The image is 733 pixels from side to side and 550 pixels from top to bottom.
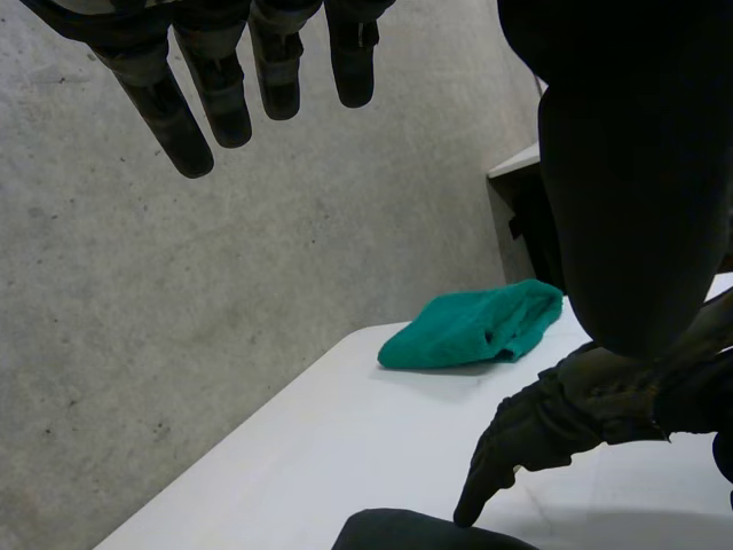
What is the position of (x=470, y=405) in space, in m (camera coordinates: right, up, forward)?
(0.117, -0.145, 0.514)

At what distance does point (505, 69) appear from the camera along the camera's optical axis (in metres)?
1.98

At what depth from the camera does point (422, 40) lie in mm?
1418

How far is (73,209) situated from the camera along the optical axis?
59.2 cm

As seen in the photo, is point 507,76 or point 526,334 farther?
point 507,76

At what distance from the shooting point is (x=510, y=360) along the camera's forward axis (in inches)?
22.41

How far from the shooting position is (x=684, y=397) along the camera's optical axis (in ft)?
0.73

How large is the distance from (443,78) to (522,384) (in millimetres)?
1266

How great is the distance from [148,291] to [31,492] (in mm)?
274

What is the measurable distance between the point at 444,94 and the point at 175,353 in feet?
4.00

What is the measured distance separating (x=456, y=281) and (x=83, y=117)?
1.03 m

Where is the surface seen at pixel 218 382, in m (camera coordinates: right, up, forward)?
(-0.238, -0.165, 0.714)

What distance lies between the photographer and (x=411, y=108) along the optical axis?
1.31 meters

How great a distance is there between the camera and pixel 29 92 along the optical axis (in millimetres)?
571

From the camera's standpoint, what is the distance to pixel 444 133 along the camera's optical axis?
1446 mm

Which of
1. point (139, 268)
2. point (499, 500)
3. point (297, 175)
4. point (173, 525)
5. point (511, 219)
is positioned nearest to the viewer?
point (499, 500)

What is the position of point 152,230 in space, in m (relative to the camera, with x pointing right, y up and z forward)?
(-0.321, 0.072, 0.669)

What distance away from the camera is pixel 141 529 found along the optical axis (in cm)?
54.0

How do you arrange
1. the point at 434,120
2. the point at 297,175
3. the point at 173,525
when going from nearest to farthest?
the point at 173,525, the point at 297,175, the point at 434,120

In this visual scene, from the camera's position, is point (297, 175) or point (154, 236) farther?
point (297, 175)

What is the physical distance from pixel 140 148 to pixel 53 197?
0.15 m

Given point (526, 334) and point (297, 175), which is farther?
point (297, 175)

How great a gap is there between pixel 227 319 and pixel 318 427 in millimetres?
253
